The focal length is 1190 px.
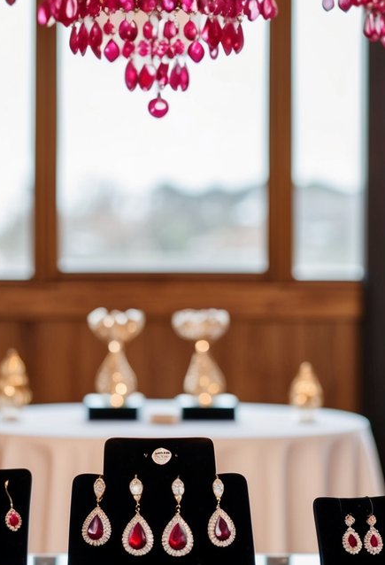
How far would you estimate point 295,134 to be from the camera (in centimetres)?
577

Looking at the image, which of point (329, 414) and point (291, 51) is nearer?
point (329, 414)

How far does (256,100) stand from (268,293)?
3.09 feet

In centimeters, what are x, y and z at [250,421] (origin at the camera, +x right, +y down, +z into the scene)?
(20, 49, 425)

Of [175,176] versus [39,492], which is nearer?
[39,492]

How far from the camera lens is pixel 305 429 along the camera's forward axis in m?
4.05

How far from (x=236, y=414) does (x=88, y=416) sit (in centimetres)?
53

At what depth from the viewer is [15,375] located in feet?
14.3

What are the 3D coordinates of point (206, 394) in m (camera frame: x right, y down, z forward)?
(0.05, 0.41, 4.43)

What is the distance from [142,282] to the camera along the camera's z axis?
572 cm

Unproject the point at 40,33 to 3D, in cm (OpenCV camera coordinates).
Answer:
(-74, -121, 568)

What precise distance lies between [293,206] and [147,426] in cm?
191

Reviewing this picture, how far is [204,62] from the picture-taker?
18.7ft

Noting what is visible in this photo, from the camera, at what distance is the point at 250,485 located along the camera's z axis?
380cm

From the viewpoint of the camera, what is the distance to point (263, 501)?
149 inches

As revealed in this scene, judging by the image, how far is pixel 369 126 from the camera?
5.65 meters

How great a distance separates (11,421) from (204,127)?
2109 mm

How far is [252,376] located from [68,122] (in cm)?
152

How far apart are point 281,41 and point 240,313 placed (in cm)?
133

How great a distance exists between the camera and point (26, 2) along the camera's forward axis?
5647 mm

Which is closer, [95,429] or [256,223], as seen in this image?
[95,429]
